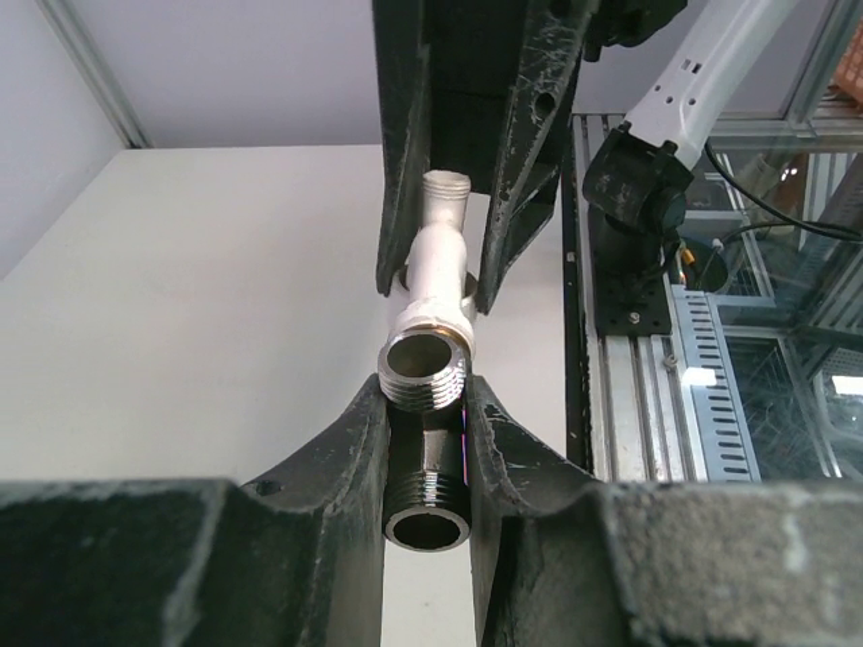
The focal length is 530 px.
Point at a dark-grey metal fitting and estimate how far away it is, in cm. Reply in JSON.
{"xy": [426, 495], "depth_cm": 11.7}
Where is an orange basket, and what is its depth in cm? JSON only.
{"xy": [843, 77], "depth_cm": 72.2}
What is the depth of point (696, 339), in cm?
50.5
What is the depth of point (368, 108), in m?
0.80
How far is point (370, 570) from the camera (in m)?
0.09
